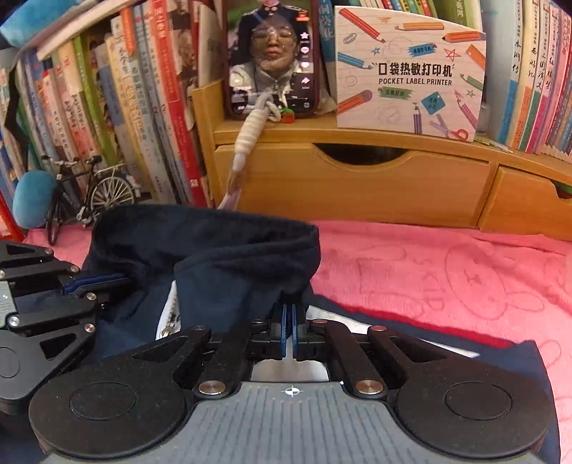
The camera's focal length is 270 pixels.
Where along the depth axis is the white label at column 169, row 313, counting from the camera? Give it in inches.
5.7 inches.
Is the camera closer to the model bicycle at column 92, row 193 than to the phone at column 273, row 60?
Nope.
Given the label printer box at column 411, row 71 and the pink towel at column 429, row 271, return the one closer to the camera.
The label printer box.
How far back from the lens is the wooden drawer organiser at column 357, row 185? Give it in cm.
19.8 centimetres.
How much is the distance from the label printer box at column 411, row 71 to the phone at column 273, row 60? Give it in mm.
104 millimetres.
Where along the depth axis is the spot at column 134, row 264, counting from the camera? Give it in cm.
18.0 centimetres.
